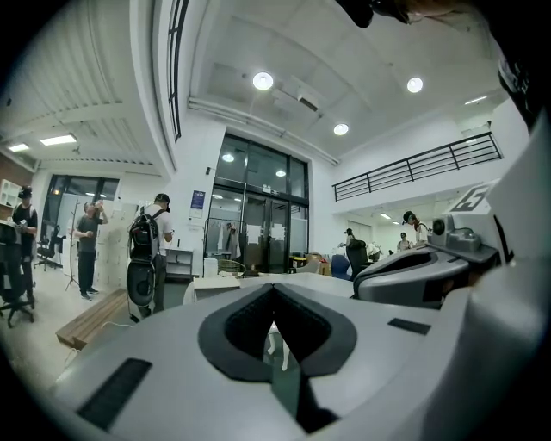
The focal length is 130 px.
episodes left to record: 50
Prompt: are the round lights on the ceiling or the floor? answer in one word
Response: ceiling

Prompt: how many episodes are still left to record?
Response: there are 50 episodes left to record.

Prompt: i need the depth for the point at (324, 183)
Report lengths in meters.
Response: 5.03

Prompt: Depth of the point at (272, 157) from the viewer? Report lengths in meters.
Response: 4.49

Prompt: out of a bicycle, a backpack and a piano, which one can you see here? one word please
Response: backpack

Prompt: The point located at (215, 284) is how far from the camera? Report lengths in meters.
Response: 0.61

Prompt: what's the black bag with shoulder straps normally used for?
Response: it's used for carrying things on your back.

